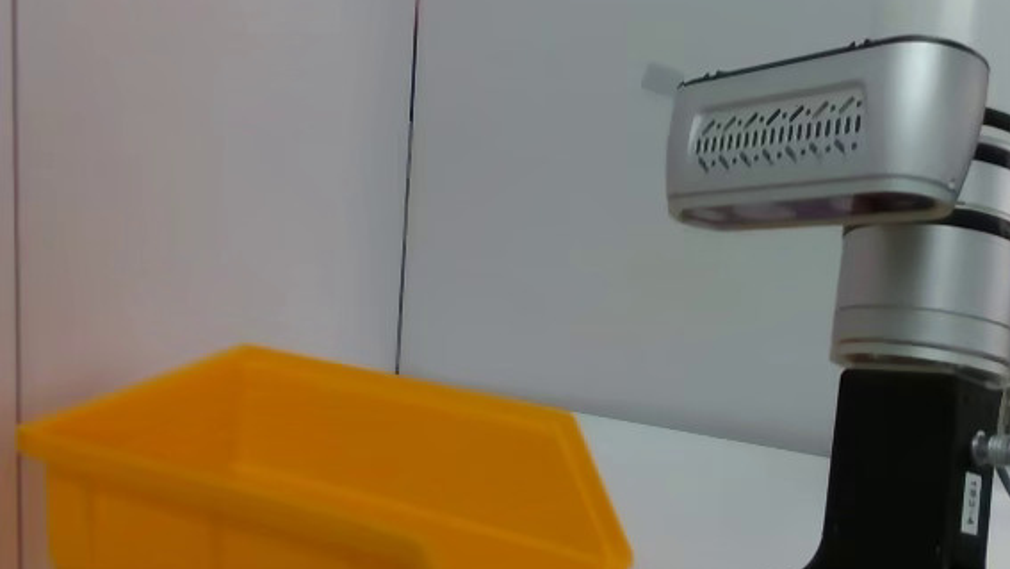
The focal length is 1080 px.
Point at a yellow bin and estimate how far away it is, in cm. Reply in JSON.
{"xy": [255, 496], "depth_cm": 38.8}
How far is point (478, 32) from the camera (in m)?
0.820
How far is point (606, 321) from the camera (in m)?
0.828
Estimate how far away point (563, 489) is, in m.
0.486
